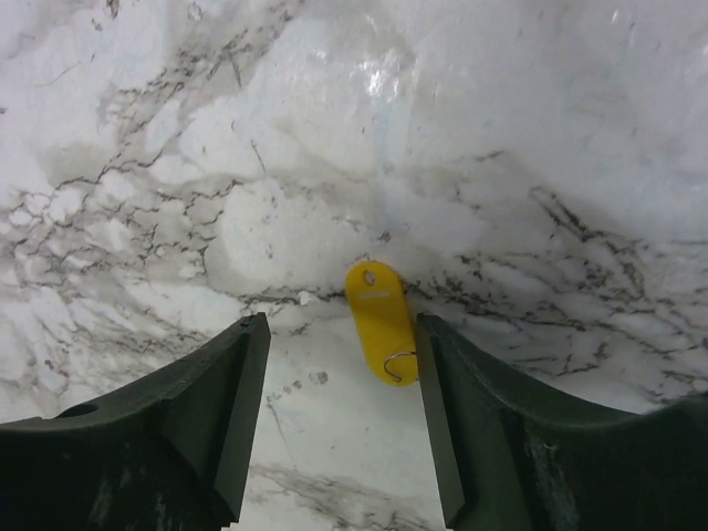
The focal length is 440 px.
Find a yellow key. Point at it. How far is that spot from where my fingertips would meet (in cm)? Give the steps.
Where the fingertips would meet: at (340, 325), depth ≈ 14.9 cm
Yellow key: at (372, 287), depth ≈ 15.4 cm
Forward = object depth - fingertip depth = 15.4 - 14.9 = 0.5 cm
Right of the fingertips ≈ 1.1 cm
Down from the fingertips ≈ -1.3 cm
Straight-line distance = √(forward² + right² + down²) = √(0.5² + 1.1² + (-1.3)²) = 1.8 cm
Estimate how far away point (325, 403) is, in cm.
18.9
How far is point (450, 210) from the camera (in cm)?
13.4
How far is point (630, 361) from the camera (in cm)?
12.6
